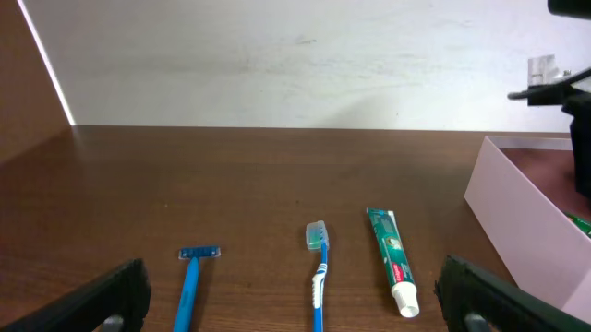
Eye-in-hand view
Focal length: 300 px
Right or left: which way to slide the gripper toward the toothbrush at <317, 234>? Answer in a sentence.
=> Relative to the end effector, the toothbrush at <317, 234> falls on the right.
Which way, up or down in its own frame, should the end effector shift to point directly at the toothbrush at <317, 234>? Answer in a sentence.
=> For pointing at the toothbrush at <317, 234>, the required vertical shift in the gripper's own frame is down.
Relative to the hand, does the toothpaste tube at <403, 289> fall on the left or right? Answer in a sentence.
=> The side of the gripper that the toothpaste tube at <403, 289> is on is the right.
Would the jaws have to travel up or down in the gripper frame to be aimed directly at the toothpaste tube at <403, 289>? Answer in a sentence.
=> To aim directly at the toothpaste tube at <403, 289>, the end effector must shift, in its own frame, down.
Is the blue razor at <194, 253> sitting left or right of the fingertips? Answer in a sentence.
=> To line up with the blue razor at <194, 253>, the gripper must shift left.
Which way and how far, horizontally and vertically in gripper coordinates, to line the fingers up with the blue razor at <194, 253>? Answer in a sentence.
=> To center the blue razor at <194, 253> on the tool axis, the gripper moves 11.2 cm to the left and 15.6 cm down.
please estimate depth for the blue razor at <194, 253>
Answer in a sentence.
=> The distance between the camera and the blue razor at <194, 253> comes out to 32.6 cm.
